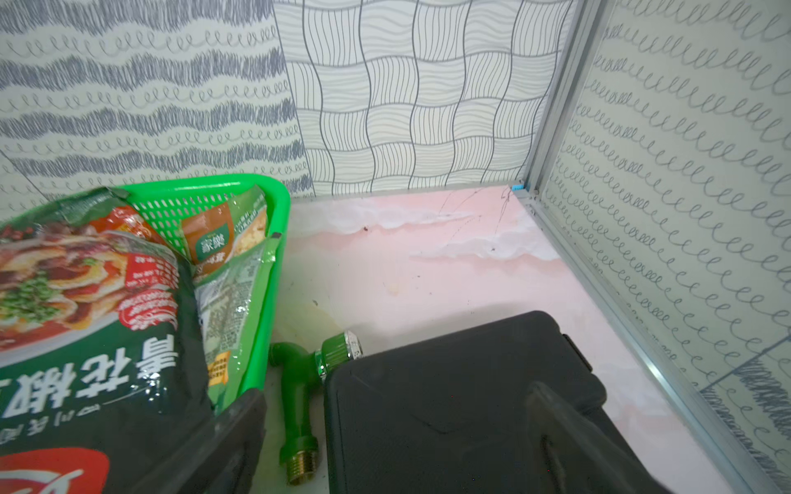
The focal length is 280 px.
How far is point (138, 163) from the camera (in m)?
0.419
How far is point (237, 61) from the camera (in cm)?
35.3
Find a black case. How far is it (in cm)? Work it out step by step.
Pixel: (463, 385)
Edge pixels: (327, 456), (600, 382)
Apparent size = √((600 - 327)² + (456 - 382)²) = 283 px
Actual size ≈ 18.2 cm
Depth = focal length × actual size / apparent size = 280 × 18.2 / 283 = 18.0 cm
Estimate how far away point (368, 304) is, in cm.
30.9
